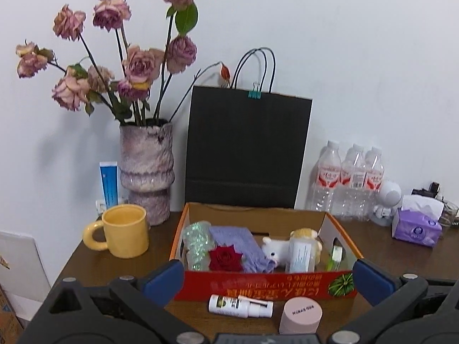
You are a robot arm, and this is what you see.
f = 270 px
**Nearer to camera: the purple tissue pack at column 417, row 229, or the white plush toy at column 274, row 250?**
white plush toy

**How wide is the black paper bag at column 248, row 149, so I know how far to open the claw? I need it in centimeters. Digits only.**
25.5

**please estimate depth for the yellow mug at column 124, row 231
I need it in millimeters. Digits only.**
448

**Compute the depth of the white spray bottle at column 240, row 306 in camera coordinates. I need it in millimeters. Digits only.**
378

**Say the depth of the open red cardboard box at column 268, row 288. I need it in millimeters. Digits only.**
409

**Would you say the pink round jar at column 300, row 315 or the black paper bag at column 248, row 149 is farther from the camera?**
black paper bag

